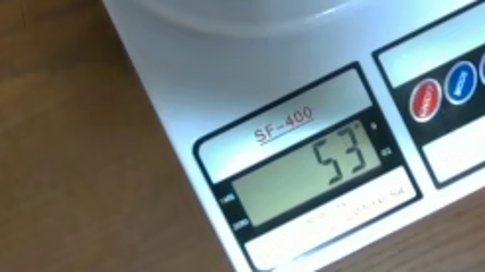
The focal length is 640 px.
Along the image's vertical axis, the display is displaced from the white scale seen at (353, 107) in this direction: down.
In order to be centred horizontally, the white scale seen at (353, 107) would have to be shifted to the left.
